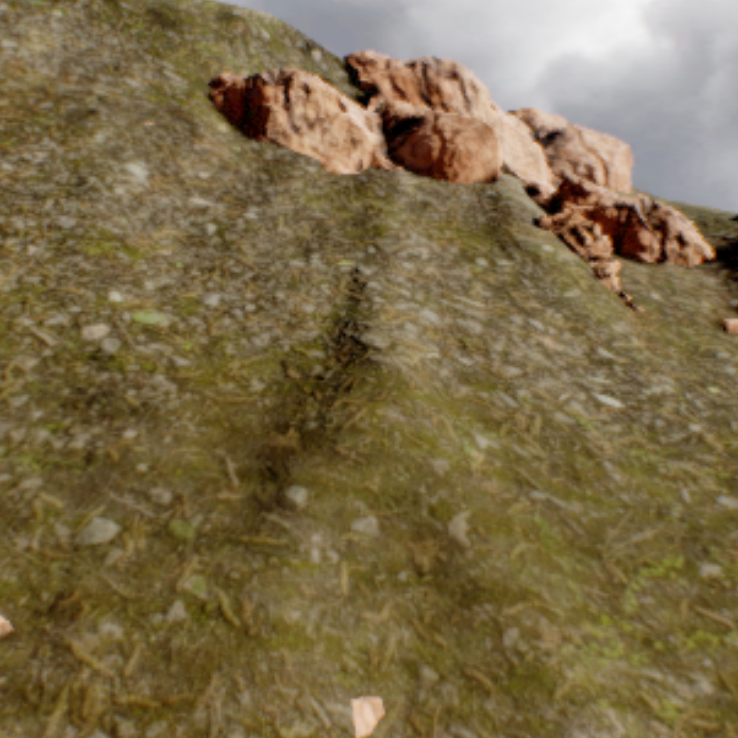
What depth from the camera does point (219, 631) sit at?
23.1 metres

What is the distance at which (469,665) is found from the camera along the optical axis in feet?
76.9

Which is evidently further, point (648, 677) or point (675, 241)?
point (675, 241)

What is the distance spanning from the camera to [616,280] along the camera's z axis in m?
51.8

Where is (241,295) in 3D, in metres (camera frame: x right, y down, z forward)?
(-6.74, -4.08, 41.56)

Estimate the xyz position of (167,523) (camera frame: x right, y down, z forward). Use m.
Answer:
(-6.66, 4.98, 26.87)

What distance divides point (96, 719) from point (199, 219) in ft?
109

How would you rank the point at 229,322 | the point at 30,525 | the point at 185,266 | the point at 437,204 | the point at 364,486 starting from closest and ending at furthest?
the point at 30,525 → the point at 364,486 → the point at 229,322 → the point at 185,266 → the point at 437,204

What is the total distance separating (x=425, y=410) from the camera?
33.3m

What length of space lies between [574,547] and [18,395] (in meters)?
22.5

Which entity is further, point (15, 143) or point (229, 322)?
point (15, 143)

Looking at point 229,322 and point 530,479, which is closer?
point 530,479

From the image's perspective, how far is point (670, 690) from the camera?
23.7m

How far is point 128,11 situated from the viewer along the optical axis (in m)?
73.3

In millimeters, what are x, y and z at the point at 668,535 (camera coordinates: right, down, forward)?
(11249, 6094, 30086)

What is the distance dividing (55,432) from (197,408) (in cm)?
546

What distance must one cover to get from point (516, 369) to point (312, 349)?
1016 centimetres

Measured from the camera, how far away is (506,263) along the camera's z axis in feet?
161

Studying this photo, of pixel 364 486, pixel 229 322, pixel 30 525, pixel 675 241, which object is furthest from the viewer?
pixel 675 241

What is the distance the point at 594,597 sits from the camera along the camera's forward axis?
1045 inches

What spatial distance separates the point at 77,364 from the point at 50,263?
8845 millimetres

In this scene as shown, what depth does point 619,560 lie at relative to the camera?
28447mm

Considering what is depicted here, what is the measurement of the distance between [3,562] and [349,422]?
13143 millimetres
